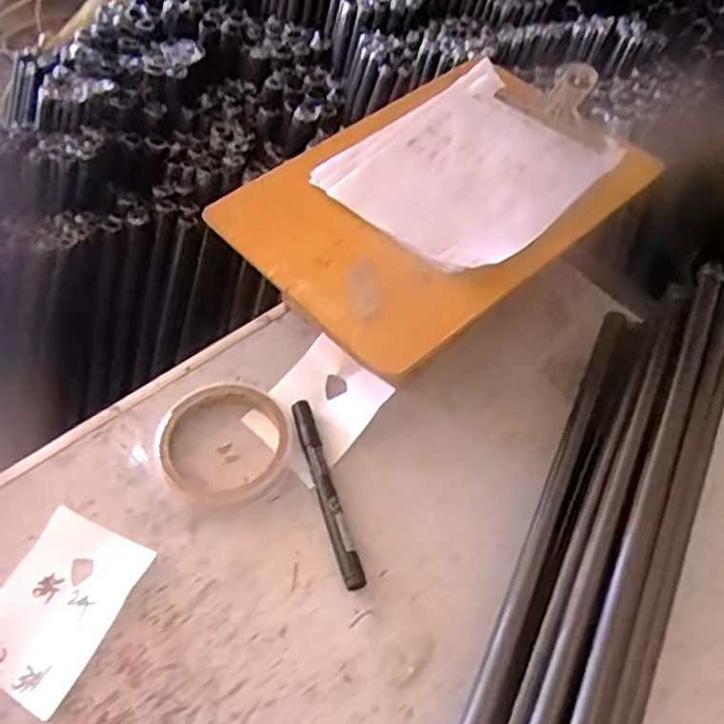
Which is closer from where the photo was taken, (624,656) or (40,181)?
(624,656)

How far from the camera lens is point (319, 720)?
0.411 m

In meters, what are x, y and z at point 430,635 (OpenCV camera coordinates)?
(0.042, 0.167, 0.435)

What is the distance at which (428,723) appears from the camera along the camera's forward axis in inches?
16.11

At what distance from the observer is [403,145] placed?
528mm

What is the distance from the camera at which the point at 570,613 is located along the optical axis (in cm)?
37.9

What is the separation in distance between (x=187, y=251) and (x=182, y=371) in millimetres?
274

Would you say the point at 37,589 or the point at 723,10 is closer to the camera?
the point at 37,589

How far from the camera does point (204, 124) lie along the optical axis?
84.8 cm

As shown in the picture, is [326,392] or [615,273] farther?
[615,273]

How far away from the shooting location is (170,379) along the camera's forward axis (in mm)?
546

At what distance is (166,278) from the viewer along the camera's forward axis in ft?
2.649

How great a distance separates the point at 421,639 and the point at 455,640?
2.1cm

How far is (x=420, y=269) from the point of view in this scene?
46.3cm

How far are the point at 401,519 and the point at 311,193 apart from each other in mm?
235

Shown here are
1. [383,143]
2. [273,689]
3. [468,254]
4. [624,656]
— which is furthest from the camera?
[383,143]

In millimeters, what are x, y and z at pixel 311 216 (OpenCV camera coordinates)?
(-35, -100, 492)

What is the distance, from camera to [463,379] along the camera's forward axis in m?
0.552

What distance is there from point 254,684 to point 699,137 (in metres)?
0.644

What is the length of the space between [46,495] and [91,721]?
0.499 feet

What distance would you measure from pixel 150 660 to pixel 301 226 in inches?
11.47

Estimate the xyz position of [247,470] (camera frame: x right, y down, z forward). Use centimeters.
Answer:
(-8.1, 7.7, 50.5)

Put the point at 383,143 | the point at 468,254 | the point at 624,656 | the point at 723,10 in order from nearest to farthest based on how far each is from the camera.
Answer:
the point at 624,656 < the point at 468,254 < the point at 383,143 < the point at 723,10
